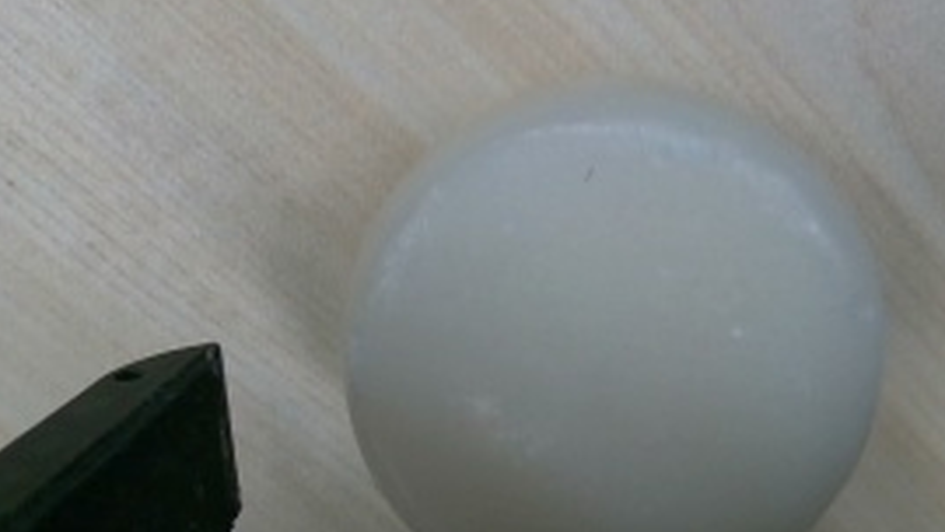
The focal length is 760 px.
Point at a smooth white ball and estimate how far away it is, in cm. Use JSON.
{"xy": [621, 323], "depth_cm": 8.2}
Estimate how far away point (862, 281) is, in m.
0.09
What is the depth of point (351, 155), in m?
0.12
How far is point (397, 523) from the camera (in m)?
0.13
